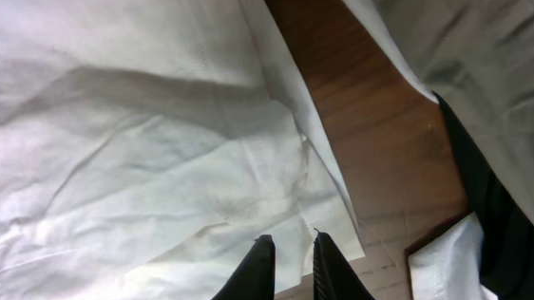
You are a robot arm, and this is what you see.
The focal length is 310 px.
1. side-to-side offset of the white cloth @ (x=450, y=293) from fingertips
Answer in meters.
right 0.095
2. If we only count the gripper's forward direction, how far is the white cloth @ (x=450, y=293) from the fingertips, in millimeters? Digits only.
62
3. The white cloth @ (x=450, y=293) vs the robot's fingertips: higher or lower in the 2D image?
lower
